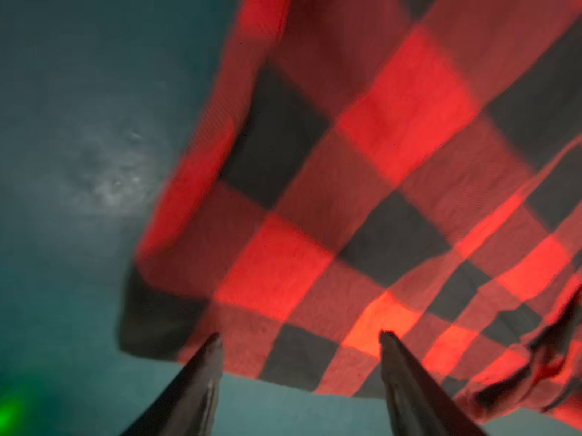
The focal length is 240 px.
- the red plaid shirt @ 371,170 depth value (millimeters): 98
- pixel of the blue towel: Not found
